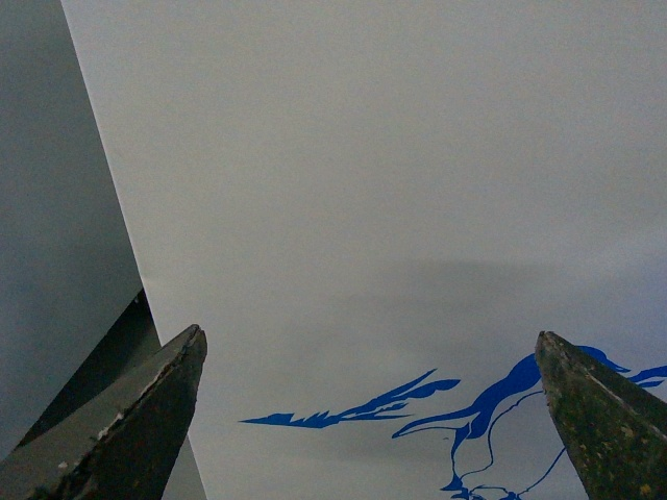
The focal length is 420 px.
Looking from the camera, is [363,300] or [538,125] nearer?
[538,125]

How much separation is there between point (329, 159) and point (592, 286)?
0.12 meters

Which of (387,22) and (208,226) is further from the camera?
(208,226)

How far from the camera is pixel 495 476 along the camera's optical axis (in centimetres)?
24.0

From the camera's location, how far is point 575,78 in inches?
5.50

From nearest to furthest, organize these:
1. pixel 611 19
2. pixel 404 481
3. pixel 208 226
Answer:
pixel 611 19 → pixel 208 226 → pixel 404 481

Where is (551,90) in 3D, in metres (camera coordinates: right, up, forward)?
(0.075, 0.057, 0.142)

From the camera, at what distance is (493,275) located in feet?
0.59

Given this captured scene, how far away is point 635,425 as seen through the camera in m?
0.07

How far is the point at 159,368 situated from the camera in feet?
0.27

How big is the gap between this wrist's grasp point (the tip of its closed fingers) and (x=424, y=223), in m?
0.08

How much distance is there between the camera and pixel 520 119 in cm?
14.7

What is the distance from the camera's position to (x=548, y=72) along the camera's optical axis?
0.458ft

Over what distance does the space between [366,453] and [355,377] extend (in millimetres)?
60

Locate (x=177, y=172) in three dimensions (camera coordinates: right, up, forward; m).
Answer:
(-0.063, 0.034, 0.167)

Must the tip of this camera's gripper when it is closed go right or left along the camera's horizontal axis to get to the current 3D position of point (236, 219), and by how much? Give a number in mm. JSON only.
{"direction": "left", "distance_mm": 50}

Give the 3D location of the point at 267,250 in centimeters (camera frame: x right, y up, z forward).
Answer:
(-2.9, 0.2, 18.2)

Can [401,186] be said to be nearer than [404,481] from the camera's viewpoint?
Yes

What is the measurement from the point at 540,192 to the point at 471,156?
0.03 metres

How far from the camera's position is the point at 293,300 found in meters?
0.19

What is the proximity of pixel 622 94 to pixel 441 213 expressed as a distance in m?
0.07

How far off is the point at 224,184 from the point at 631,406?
0.480ft

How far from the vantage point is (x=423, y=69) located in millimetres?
141

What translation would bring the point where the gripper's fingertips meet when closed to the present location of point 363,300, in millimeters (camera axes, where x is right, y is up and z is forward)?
(4, 1, 88)

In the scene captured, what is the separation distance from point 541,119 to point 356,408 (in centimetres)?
16.4

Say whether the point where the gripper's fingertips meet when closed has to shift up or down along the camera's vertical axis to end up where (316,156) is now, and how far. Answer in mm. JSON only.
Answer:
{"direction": "up", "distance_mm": 59}

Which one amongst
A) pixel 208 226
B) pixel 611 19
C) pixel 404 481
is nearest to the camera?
pixel 611 19
